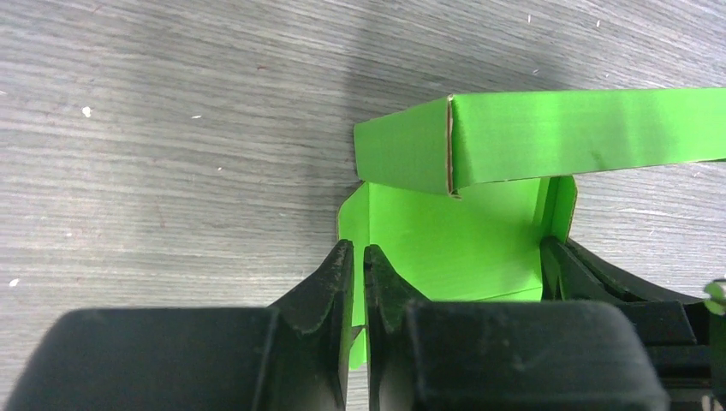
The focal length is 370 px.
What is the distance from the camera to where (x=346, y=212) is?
6.80 inches

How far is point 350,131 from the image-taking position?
16.4 centimetres

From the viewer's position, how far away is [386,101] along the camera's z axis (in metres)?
0.165

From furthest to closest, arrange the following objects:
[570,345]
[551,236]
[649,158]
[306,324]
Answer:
1. [551,236]
2. [649,158]
3. [306,324]
4. [570,345]

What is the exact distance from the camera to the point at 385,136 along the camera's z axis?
0.438 feet

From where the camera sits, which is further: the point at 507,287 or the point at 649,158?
the point at 507,287

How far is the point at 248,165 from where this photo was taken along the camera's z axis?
15.5cm

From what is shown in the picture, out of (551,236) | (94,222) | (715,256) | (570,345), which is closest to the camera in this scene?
(570,345)

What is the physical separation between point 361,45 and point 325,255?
0.314ft

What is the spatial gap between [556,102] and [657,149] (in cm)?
3.8

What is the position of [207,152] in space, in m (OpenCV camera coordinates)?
(-0.063, -0.022, 0.149)

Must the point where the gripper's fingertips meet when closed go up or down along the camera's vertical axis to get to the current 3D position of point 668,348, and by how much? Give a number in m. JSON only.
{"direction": "down", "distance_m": 0.023}

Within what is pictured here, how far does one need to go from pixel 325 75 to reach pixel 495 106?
0.080 m

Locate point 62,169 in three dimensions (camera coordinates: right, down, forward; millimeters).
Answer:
(-111, -14, 135)

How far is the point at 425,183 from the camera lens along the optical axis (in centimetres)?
11.1

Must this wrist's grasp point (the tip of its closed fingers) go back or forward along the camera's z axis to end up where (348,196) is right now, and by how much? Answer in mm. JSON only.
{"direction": "forward", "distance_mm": 24}

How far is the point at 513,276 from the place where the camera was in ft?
0.687

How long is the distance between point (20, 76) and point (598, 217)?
0.286 m

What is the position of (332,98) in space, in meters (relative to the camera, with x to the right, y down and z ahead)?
(-0.013, -0.046, 0.158)

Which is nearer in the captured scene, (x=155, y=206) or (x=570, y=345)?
(x=570, y=345)

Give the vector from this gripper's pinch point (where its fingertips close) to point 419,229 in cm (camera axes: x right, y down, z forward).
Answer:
(3.1, -0.7, 3.6)

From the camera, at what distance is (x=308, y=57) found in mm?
150

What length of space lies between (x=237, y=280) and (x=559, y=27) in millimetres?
197

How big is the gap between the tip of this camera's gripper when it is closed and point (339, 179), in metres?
0.038

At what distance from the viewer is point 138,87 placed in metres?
0.135
